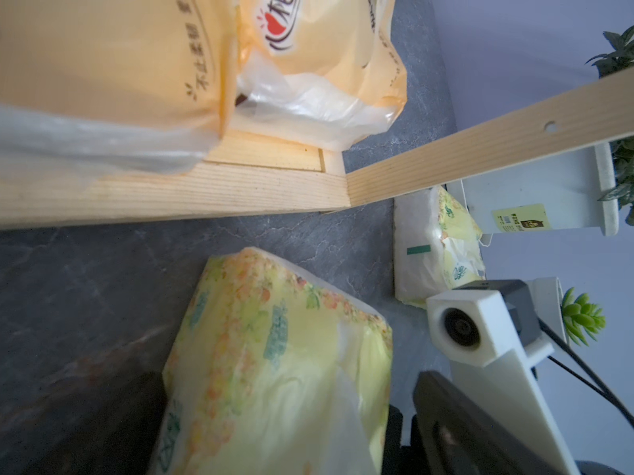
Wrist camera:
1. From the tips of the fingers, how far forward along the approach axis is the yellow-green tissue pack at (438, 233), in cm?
~13cm.
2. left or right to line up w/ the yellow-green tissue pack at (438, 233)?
Right.
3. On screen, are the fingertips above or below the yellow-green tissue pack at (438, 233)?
Below.
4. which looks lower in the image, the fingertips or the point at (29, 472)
The point at (29, 472).
